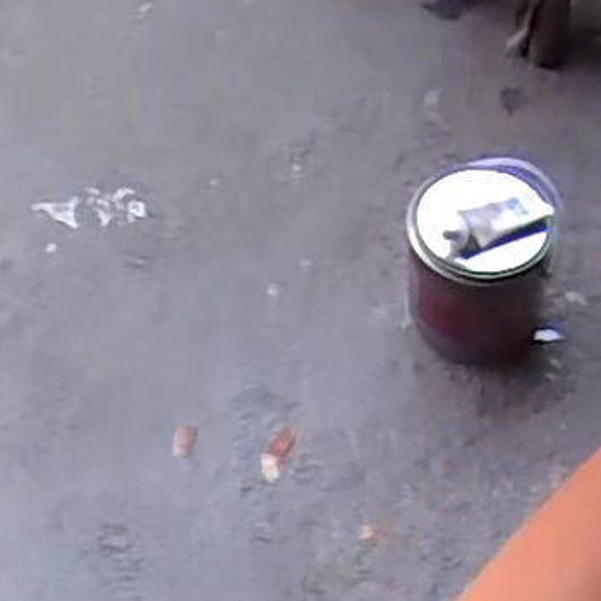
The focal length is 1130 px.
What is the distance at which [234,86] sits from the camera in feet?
5.289

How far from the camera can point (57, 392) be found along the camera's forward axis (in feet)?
4.313

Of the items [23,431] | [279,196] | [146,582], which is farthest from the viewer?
[279,196]

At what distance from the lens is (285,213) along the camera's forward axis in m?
1.408

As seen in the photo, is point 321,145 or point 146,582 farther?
point 321,145

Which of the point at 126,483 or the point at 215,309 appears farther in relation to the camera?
the point at 215,309

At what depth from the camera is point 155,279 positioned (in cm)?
138.9

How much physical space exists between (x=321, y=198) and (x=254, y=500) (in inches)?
16.40

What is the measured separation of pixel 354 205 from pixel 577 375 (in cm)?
37.3

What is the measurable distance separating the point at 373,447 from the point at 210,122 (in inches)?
22.24

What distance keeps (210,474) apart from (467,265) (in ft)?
1.163

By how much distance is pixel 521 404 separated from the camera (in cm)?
121.9

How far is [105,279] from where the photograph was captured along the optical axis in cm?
139.7

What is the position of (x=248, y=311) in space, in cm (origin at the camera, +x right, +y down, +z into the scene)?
(-6.0, 1.3, 135.5)

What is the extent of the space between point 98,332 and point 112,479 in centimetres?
20.8

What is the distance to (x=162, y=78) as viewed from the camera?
1.591m

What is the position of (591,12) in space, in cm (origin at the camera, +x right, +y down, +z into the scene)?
(43.3, -43.0, 164.5)

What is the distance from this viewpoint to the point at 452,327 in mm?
1289

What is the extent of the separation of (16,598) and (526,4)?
1036 millimetres

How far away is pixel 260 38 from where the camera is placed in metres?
1.641

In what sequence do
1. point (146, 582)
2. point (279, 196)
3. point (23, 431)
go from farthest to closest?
point (279, 196), point (23, 431), point (146, 582)

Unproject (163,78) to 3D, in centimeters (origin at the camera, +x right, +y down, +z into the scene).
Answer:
(-18.3, -30.4, 159.0)

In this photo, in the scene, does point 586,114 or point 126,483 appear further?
point 586,114
